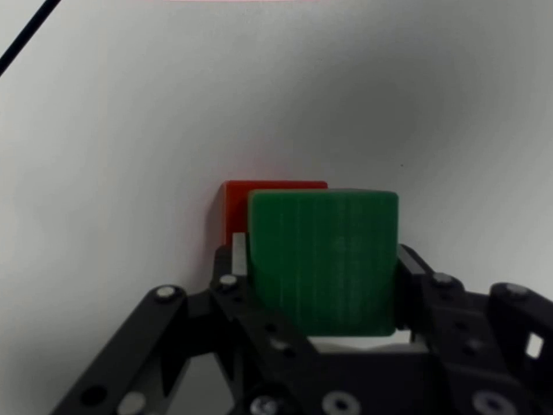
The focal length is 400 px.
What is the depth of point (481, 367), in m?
0.080
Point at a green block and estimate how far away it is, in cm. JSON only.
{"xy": [321, 231], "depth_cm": 13.8}
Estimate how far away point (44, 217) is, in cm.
23.3
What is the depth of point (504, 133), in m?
0.247
